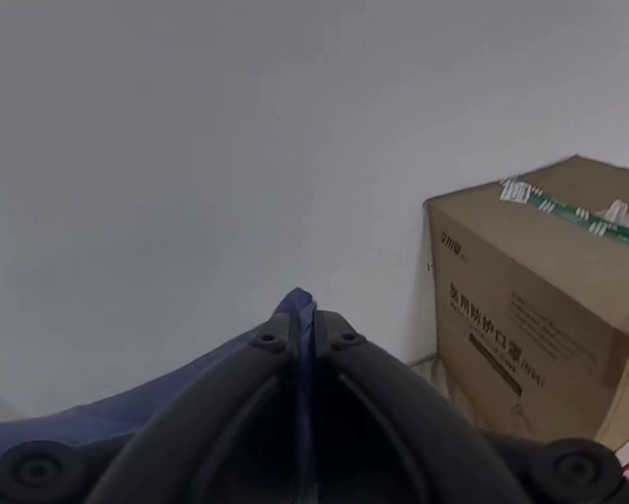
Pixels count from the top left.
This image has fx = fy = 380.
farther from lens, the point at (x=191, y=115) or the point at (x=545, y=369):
The point at (x=191, y=115).
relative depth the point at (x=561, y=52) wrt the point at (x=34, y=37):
227 millimetres.
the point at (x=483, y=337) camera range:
778 millimetres.
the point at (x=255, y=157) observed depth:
753 millimetres.
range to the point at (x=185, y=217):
776 millimetres.
